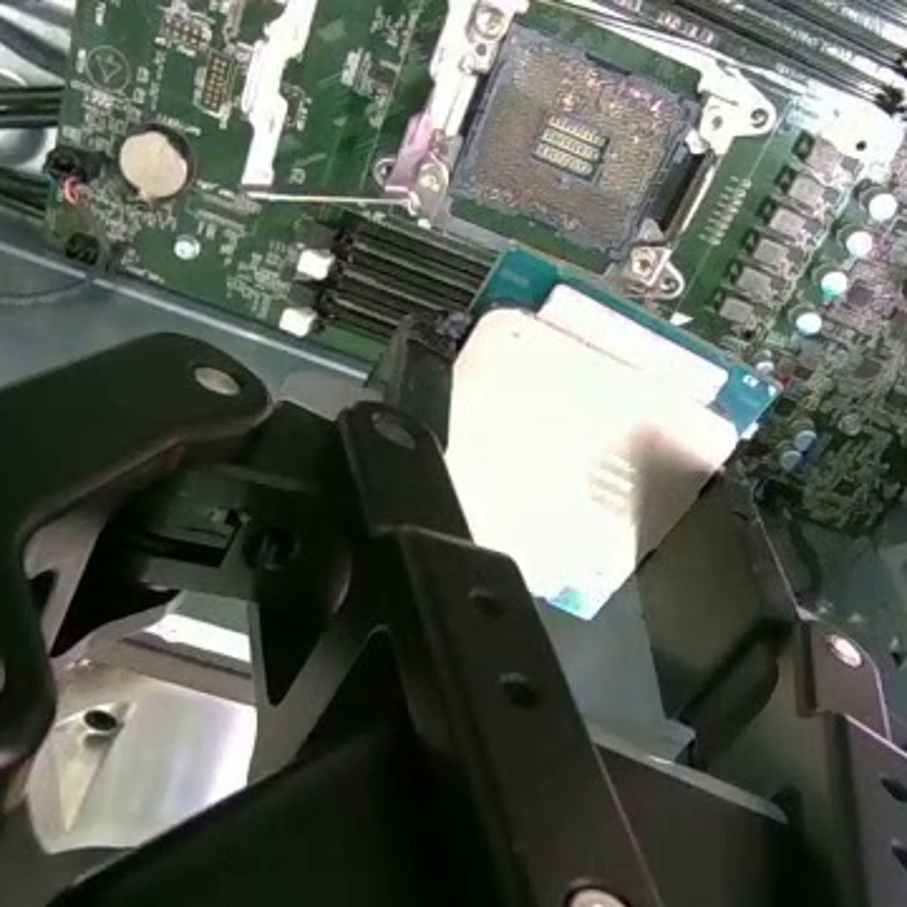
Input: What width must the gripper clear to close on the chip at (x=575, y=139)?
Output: 56 mm
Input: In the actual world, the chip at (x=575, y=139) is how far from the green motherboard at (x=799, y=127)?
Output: 65 mm
